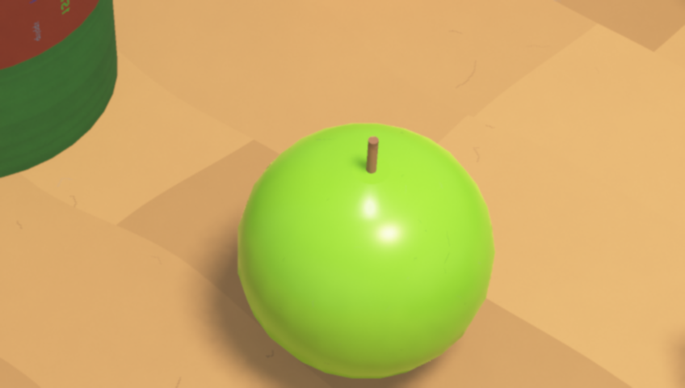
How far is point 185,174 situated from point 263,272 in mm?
81

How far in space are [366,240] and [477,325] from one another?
6.5 cm

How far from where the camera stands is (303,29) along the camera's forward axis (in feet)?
1.753

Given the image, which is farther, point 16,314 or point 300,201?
point 16,314

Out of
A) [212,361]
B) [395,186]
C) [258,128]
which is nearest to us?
[395,186]

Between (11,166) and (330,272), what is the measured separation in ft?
0.398

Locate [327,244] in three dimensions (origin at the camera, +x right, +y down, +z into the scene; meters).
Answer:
(-0.003, 0.012, 0.410)

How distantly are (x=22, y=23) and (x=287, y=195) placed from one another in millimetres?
89

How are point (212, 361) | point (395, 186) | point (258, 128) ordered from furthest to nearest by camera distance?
point (258, 128)
point (212, 361)
point (395, 186)

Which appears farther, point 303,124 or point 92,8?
point 303,124

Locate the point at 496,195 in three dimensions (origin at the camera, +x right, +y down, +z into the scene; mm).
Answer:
(43, 0, 493)

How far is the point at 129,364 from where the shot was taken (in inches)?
17.71

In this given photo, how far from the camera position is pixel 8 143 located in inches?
18.98

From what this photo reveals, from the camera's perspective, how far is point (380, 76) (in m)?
0.522

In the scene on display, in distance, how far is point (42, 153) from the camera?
0.492m

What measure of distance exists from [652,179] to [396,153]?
0.349ft

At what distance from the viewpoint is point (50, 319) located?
45.8 cm

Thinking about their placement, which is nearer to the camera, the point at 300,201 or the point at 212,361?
the point at 300,201

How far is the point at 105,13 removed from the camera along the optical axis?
0.489 m

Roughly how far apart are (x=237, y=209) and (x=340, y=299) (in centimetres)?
8.3

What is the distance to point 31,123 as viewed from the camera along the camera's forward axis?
0.481 m

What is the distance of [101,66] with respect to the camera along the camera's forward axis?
0.496m

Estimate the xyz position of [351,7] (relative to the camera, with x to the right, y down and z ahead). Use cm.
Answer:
(0.3, -5.7, 54.2)
